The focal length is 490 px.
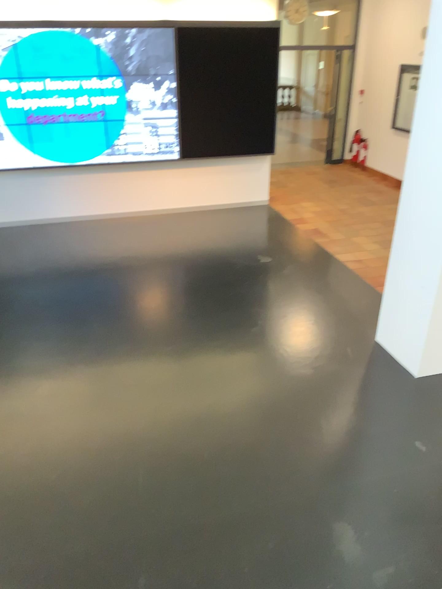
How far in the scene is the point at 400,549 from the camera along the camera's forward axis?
2658 mm

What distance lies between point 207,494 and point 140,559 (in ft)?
1.78

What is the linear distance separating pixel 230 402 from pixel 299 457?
0.72m

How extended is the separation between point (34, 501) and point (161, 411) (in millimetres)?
1049

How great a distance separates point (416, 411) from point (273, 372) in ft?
3.70

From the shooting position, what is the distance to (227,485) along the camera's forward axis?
304 centimetres

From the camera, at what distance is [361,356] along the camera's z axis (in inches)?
169

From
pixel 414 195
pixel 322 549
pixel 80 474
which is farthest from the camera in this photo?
pixel 414 195

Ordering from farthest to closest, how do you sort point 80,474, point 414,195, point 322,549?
1. point 414,195
2. point 80,474
3. point 322,549

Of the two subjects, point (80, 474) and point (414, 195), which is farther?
point (414, 195)

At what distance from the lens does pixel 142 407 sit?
3.69m

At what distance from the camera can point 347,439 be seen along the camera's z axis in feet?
11.1

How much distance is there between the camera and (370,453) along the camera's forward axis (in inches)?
129

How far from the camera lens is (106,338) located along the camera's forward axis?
4.56m

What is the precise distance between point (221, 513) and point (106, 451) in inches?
35.8

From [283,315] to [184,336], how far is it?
1033mm

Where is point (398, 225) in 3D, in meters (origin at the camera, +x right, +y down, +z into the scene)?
(1.46, -0.51, 4.02)

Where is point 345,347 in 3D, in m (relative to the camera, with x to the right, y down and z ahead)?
(1.13, 0.53, 4.40)

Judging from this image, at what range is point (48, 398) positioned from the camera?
3.78 m

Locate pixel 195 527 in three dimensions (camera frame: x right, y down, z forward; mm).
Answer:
(-138, 1357, 2783)

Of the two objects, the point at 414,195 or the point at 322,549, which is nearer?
the point at 322,549

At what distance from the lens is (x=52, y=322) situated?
189 inches
